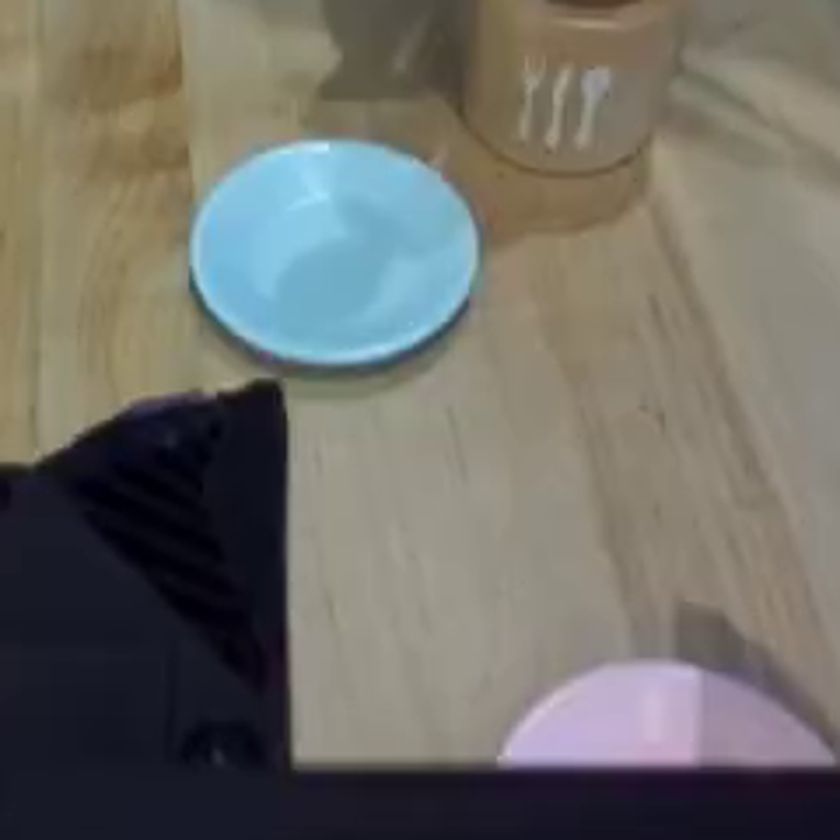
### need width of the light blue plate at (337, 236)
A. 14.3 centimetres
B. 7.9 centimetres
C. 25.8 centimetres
B

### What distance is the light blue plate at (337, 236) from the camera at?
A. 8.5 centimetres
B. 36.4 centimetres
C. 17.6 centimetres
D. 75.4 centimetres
B

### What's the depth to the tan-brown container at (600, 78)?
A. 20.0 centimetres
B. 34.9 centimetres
B

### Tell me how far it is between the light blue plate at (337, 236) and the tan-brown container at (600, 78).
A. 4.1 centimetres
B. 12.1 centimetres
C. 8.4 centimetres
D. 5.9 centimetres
C

